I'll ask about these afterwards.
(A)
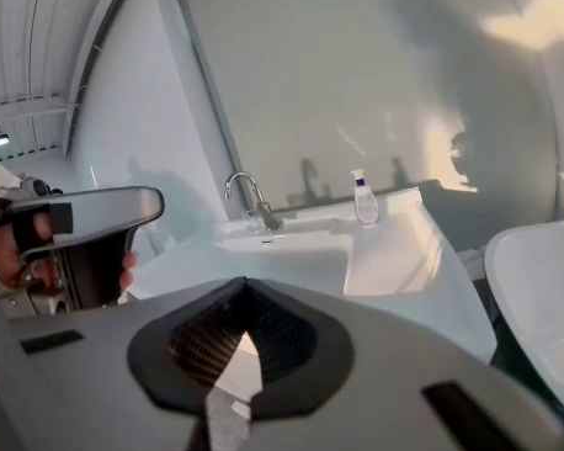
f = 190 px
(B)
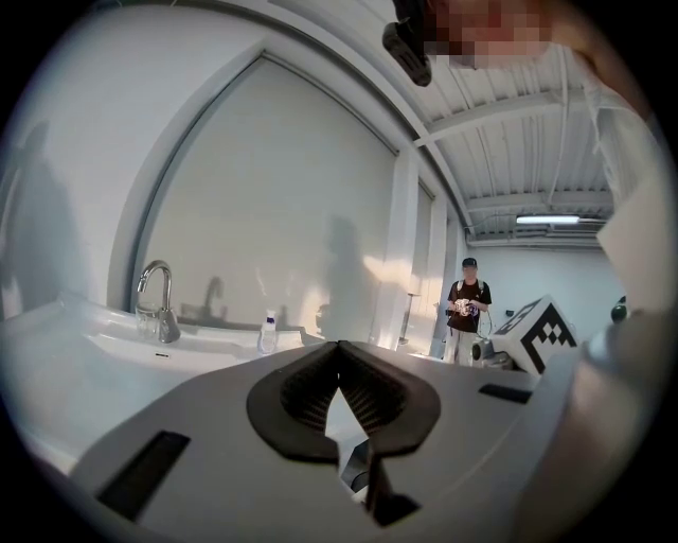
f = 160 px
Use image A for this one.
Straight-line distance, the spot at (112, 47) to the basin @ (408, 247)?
About 204.9 cm.
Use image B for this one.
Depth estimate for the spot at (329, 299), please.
I'd estimate 95.0 cm.
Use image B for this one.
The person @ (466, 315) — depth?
I'd estimate 129.0 cm.
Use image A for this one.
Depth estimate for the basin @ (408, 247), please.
About 37.5 cm from the camera.
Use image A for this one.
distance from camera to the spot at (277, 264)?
The depth is 56.6 cm.
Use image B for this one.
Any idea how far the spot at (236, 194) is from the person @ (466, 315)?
About 201.8 cm apart.
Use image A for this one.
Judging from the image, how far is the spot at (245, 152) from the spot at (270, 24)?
Best guess: 58.7 cm.
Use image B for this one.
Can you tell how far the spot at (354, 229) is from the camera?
That's 105.5 cm.
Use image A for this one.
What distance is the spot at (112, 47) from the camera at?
Roughly 63.2 cm from the viewpoint.
